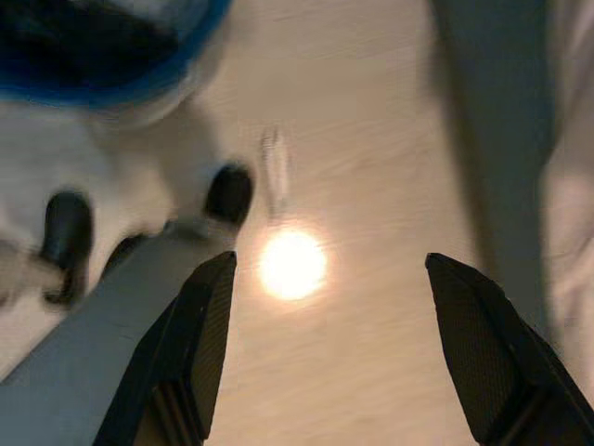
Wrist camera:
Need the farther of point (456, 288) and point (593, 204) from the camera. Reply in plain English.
Point (593, 204), I'd say.
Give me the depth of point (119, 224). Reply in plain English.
Close to 59.9 centimetres.
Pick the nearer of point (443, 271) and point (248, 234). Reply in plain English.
Point (443, 271) is closer.
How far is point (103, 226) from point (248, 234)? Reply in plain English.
Roughly 22.9 centimetres.
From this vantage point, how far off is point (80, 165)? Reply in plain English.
Point (80, 165) sits about 58.1 centimetres away.
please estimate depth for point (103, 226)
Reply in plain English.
Looks like 59.4 centimetres.
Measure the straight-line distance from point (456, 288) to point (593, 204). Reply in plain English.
Roughly 36.9 centimetres in a straight line.
